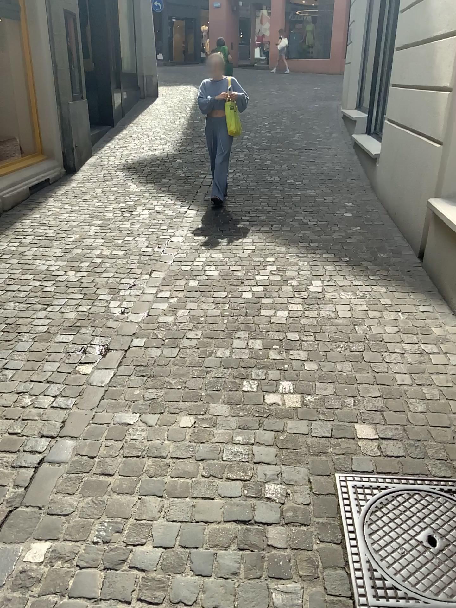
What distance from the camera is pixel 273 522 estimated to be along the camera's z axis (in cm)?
181

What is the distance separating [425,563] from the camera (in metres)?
1.69

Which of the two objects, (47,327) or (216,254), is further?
(216,254)

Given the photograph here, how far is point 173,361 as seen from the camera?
2.85 metres

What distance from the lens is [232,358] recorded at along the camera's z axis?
2869mm

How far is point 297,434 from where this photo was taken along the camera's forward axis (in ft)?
7.39

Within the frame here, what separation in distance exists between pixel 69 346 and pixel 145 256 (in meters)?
1.57

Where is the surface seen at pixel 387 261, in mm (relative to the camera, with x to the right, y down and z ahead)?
(1333, -300, 4207)

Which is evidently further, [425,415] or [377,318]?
[377,318]

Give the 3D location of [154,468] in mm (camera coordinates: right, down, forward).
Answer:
(-298, 700, 2074)

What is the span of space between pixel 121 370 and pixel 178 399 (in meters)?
0.43

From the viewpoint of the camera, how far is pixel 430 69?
422cm

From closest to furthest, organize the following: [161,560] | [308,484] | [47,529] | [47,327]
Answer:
[161,560]
[47,529]
[308,484]
[47,327]

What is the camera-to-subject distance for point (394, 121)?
4992 millimetres

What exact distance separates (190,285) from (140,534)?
2.24 m

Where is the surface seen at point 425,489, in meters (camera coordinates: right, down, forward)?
(0.77, 0.74, 1.96)

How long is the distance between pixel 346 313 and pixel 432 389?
3.01 feet

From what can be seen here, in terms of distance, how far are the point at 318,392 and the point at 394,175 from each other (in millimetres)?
3180

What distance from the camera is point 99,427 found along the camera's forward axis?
7.60ft

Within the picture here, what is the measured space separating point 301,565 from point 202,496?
45 cm

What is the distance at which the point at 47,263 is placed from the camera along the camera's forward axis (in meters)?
4.22

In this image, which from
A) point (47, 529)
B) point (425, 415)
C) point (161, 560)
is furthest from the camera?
point (425, 415)

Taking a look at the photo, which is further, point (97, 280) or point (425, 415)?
point (97, 280)
